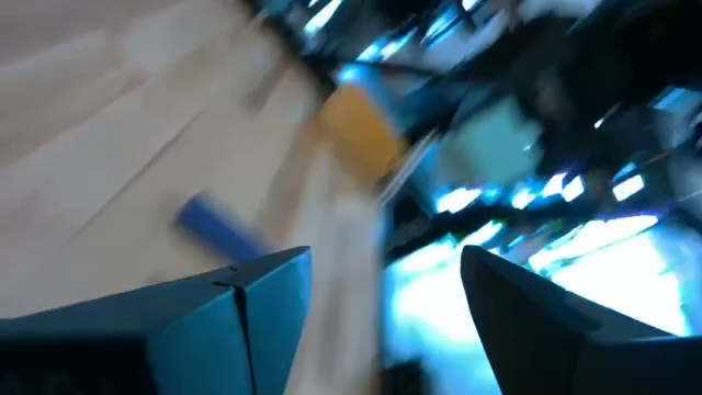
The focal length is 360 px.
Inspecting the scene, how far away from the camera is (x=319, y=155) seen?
487 mm

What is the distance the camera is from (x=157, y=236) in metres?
0.232

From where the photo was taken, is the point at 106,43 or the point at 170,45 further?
the point at 170,45

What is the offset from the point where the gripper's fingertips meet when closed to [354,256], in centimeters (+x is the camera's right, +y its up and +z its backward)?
(-0.9, -4.8, -32.5)

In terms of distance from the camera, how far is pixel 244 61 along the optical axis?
437mm

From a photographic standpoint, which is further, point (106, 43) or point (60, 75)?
point (106, 43)

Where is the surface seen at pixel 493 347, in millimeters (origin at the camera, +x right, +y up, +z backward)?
(34, -36, -87)

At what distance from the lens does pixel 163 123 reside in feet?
0.928

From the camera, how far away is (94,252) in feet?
0.643

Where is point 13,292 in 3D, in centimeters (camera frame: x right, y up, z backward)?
(-15.5, -4.2, -16.0)

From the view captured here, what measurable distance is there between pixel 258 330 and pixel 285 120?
0.416m

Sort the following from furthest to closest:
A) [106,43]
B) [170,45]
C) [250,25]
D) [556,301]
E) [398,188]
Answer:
1. [398,188]
2. [250,25]
3. [170,45]
4. [106,43]
5. [556,301]

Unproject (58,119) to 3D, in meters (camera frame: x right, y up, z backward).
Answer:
(-0.181, 0.050, -0.215)

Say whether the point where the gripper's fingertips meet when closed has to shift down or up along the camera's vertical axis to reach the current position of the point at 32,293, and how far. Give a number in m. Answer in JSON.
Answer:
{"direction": "down", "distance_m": 0.024}

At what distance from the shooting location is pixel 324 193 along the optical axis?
445 mm

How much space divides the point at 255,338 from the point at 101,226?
19.3 cm

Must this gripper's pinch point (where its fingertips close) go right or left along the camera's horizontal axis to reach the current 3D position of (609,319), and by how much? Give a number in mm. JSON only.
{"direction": "right", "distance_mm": 35}

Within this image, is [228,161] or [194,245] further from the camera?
[228,161]

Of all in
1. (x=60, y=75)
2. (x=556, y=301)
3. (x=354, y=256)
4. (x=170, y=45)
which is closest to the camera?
(x=556, y=301)

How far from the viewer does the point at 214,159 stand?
31.2 centimetres

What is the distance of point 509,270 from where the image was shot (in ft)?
0.278

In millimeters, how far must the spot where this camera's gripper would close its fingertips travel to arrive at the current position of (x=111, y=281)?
171

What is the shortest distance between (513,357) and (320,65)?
580 millimetres

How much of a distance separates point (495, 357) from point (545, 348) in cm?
2.2

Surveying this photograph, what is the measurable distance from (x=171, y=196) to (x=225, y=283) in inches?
8.57

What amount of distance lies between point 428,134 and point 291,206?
0.347 metres

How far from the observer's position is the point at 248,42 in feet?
1.548
